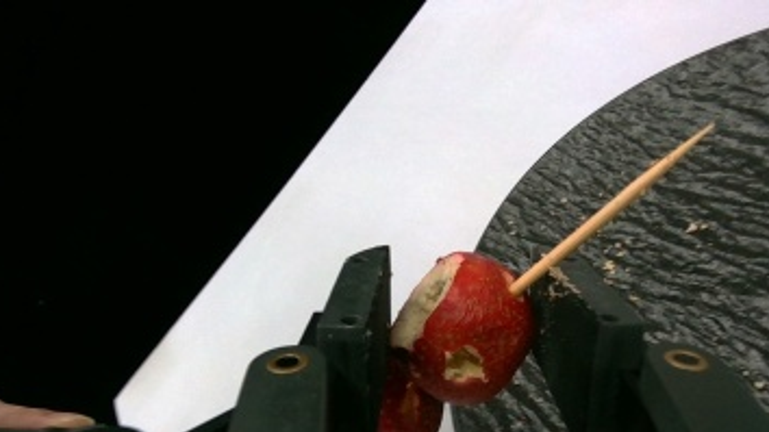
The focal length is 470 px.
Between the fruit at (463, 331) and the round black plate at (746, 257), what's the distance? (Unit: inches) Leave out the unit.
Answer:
4.3
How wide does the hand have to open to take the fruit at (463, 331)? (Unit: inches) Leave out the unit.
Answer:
1.0
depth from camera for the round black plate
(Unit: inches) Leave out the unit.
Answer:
5.7
